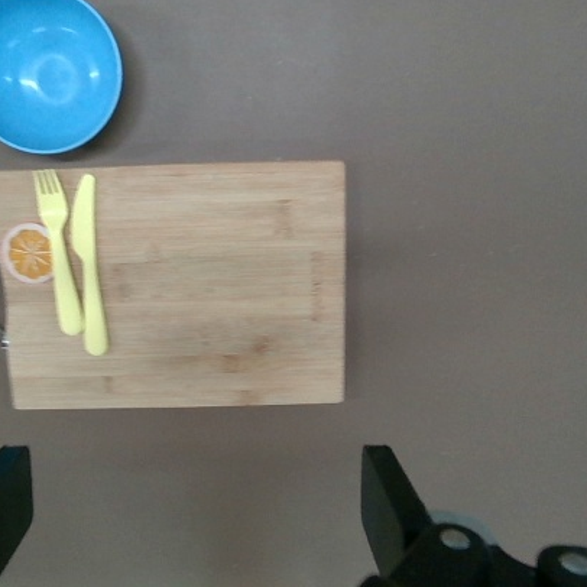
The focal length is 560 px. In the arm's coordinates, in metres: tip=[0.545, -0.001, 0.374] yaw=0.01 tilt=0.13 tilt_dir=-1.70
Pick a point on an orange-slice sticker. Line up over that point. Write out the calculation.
Orange-slice sticker: pixel (23, 247)
Where the gripper would land: (228, 227)
Offset right in the picture ≈ -0.192 m
Offset up in the picture ≈ -0.015 m
Picture right, in the arm's axes = (cos(yaw), sin(yaw)) = (cos(0.01), sin(0.01)) = (1.000, 0.010)
Picture up, in the arm's axes = (-sin(yaw), cos(yaw)) = (-0.010, 1.000)
Move = offset right * picture right + offset up * picture up = -0.192 * (1.000, 0.010) + (-0.015) * (-0.010, 1.000) = (-0.192, -0.017) m
Goal = tip + move = (0.545, -0.001) + (-0.192, -0.017) = (0.353, -0.018) m
Distance to move = sqrt((-0.192)^2 + (-0.017)^2) = 0.193 m
Lined up before the move (within 0.02 m)? 0.193 >= 0.02, so no
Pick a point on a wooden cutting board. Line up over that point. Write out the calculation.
Wooden cutting board: pixel (220, 253)
Where the gripper would land: (228, 227)
Offset right in the picture ≈ -0.008 m
Offset up in the picture ≈ -0.025 m
Picture right, in the arm's axes = (cos(yaw), sin(yaw)) = (cos(0.01), sin(0.01)) = (1.000, 0.010)
Picture up, in the arm's axes = (-sin(yaw), cos(yaw)) = (-0.010, 1.000)
Move = offset right * picture right + offset up * picture up = -0.008 * (1.000, 0.010) + (-0.025) * (-0.010, 1.000) = (-0.008, -0.025) m
Goal = tip + move = (0.545, -0.001) + (-0.008, -0.025) = (0.537, -0.026) m
Distance to move = sqrt((-0.008)^2 + (-0.025)^2) = 0.026 m
Lined up before the move (within 0.02 m)? 0.026 >= 0.02, so no
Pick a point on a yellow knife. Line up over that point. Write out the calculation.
Yellow knife: pixel (86, 200)
Where the gripper would land: (228, 227)
Offset right in the picture ≈ -0.131 m
Offset up in the picture ≈ 0.028 m
Picture right, in the arm's axes = (cos(yaw), sin(yaw)) = (cos(0.01), sin(0.01)) = (1.000, 0.010)
Picture up, in the arm's axes = (-sin(yaw), cos(yaw)) = (-0.010, 1.000)
Move = offset right * picture right + offset up * picture up = -0.131 * (1.000, 0.010) + 0.028 * (-0.010, 1.000) = (-0.131, 0.027) m
Goal = tip + move = (0.545, -0.001) + (-0.131, 0.027) = (0.414, 0.026) m
Distance to move = sqrt((-0.131)^2 + 0.027^2) = 0.134 m
Lined up before the move (within 0.02 m)? 0.134 >= 0.02, so no
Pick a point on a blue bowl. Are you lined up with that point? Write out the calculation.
Blue bowl: pixel (41, 62)
Where the gripper would land: (228, 227)
Offset right in the picture ≈ -0.163 m
Offset up in the picture ≈ 0.151 m
Picture right, in the arm's axes = (cos(yaw), sin(yaw)) = (cos(0.01), sin(0.01)) = (1.000, 0.010)
Picture up, in the arm's axes = (-sin(yaw), cos(yaw)) = (-0.010, 1.000)
Move = offset right * picture right + offset up * picture up = -0.163 * (1.000, 0.010) + 0.151 * (-0.010, 1.000) = (-0.165, 0.149) m
Goal = tip + move = (0.545, -0.001) + (-0.165, 0.149) = (0.380, 0.148) m
Distance to move = sqrt((-0.165)^2 + 0.149^2) = 0.222 m
Lined up (within 0.02 m)? 0.222 >= 0.02, so no
